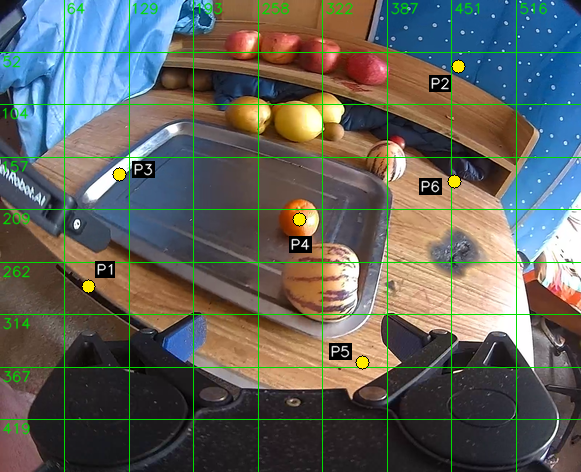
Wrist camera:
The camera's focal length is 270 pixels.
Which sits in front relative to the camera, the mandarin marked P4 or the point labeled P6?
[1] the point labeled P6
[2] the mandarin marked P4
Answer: [2] the mandarin marked P4
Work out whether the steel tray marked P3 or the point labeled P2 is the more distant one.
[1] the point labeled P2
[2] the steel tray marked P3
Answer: [1] the point labeled P2
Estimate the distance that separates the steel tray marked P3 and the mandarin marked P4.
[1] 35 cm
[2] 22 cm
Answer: [2] 22 cm
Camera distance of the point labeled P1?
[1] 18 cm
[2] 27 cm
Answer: [1] 18 cm
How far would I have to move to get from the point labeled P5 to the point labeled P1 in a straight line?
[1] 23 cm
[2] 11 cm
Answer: [1] 23 cm
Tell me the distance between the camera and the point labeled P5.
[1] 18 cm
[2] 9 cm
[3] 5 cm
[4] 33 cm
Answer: [1] 18 cm
